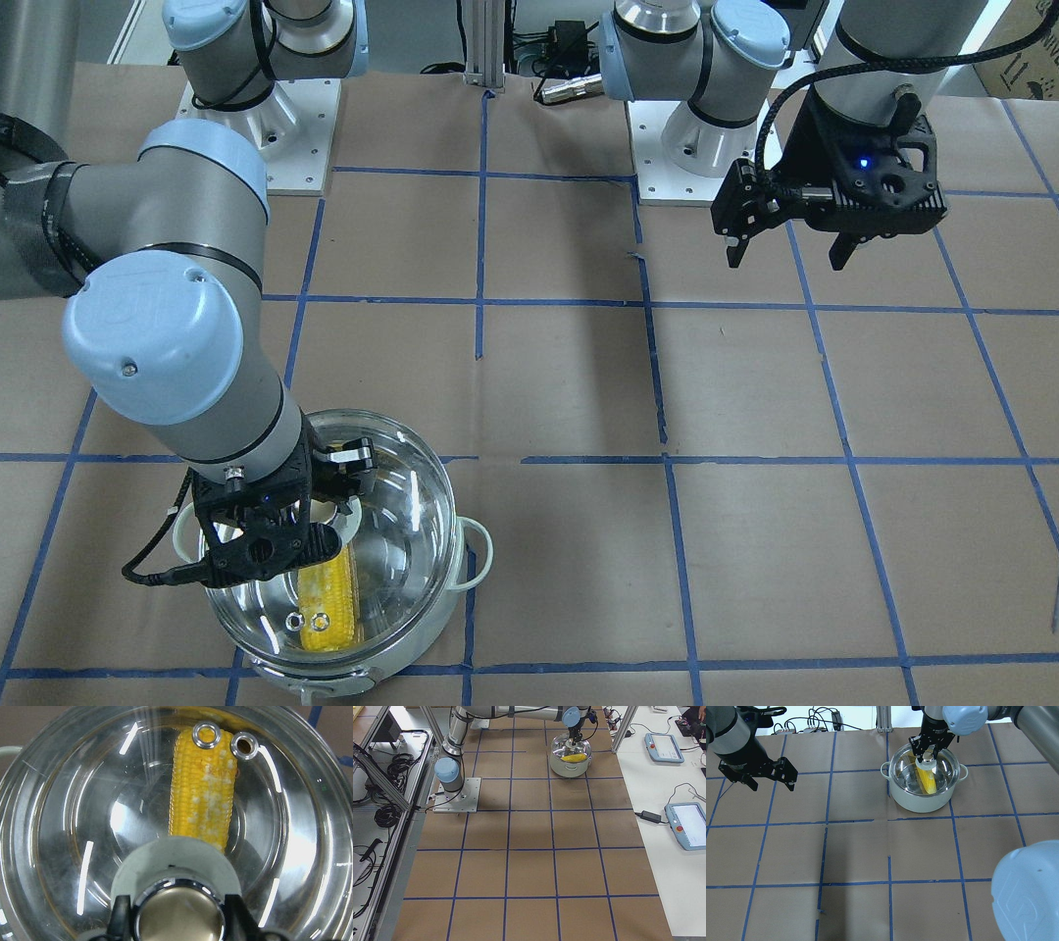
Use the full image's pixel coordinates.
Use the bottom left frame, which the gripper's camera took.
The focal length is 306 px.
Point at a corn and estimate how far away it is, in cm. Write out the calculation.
Pixel: (203, 795)
Edge pixels: (171, 781), (233, 789)
Size in the image = sqrt((233 - 171)**2 + (789 - 781)**2) = 63 px
Actual size ~ 5.0 cm
Distance from the camera = focal length * actual size / size in the image = 306 * 5.0 / 63 = 24.3 cm
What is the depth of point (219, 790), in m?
0.23
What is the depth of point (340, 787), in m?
0.19
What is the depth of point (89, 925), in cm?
25.6
